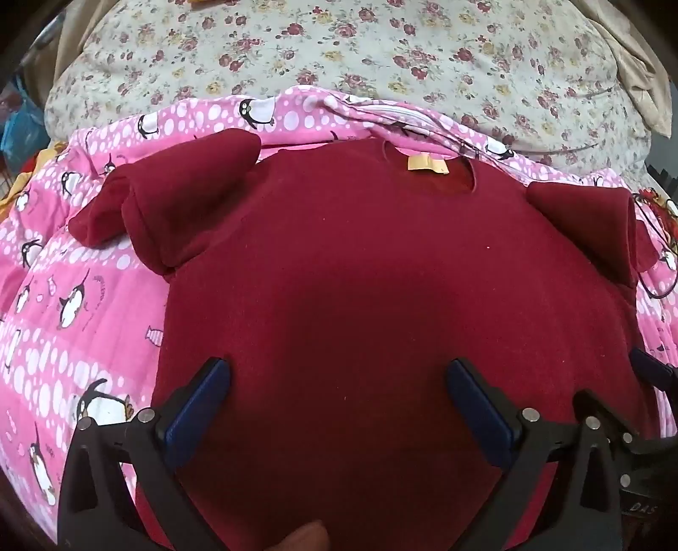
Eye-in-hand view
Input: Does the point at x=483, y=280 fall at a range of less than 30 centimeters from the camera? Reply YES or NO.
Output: YES
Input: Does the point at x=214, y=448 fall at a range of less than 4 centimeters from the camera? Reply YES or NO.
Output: NO
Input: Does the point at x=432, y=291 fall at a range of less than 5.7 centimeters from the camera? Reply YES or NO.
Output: NO
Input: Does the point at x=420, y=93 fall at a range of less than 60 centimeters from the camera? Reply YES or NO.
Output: YES
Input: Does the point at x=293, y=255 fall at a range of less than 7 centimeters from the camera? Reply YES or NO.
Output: NO
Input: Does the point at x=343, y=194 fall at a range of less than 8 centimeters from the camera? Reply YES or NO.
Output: NO
